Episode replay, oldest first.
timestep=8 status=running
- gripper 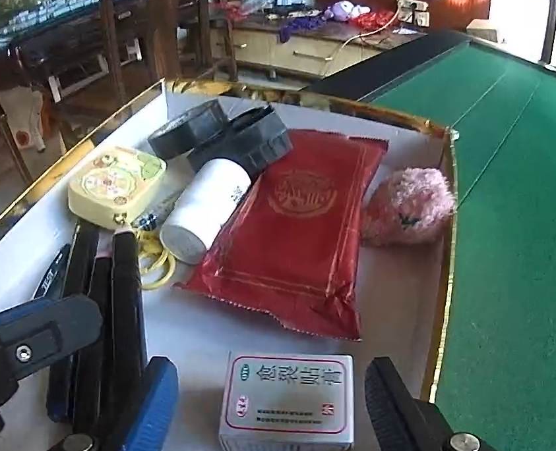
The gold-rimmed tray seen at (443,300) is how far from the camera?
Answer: 15.4 cm.
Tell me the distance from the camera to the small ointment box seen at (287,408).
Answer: 12.6 cm.
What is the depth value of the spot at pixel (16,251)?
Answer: 20.5 cm.
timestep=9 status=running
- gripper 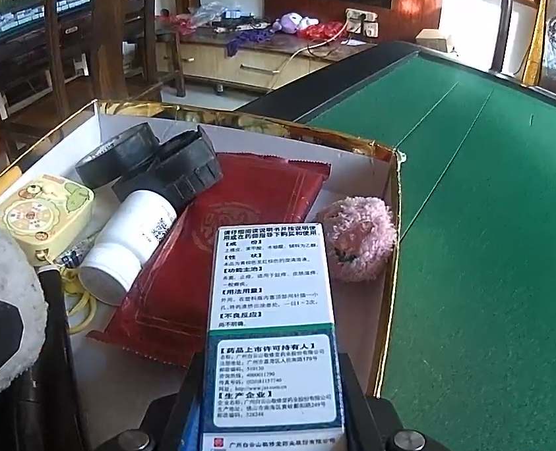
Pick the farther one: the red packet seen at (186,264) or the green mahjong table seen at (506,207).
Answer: The green mahjong table.
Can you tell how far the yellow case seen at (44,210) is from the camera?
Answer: 20.4 cm.
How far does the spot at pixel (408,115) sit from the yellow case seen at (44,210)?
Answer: 34.6 cm.
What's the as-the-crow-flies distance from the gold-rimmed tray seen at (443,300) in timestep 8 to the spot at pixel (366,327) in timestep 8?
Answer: 4.5 cm.
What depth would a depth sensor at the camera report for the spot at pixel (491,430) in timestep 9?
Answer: 15.0 cm.
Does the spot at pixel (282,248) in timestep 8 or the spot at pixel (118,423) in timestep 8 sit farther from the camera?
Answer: The spot at pixel (282,248) in timestep 8.
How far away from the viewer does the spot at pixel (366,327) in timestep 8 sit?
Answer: 18.7 cm.
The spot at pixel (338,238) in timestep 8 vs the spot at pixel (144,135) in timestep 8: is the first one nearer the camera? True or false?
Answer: True.
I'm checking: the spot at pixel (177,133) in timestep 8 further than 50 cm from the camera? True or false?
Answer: False.
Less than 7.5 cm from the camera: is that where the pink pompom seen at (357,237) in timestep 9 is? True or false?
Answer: False.
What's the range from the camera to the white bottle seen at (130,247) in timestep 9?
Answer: 18.5 cm.
